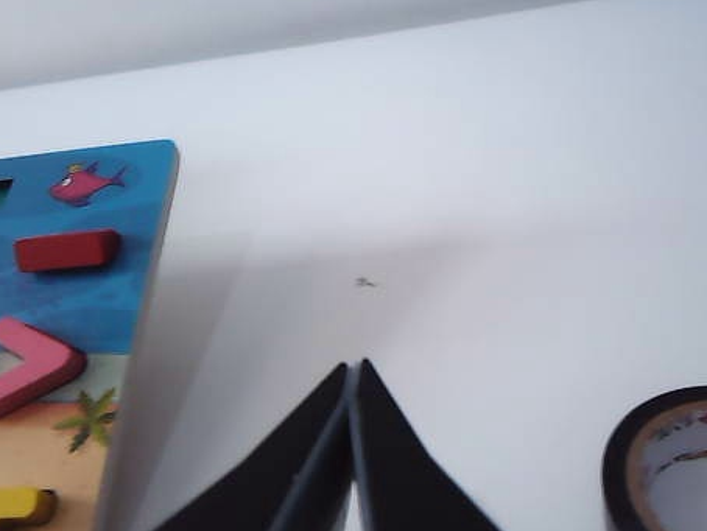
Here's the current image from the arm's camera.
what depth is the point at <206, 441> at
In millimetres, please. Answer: 239mm
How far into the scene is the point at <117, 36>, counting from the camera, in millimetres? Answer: 562mm
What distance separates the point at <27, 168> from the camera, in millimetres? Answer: 290mm
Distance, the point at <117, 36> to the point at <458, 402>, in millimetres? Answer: 455mm
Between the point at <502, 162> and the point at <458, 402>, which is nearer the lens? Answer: the point at <458, 402>
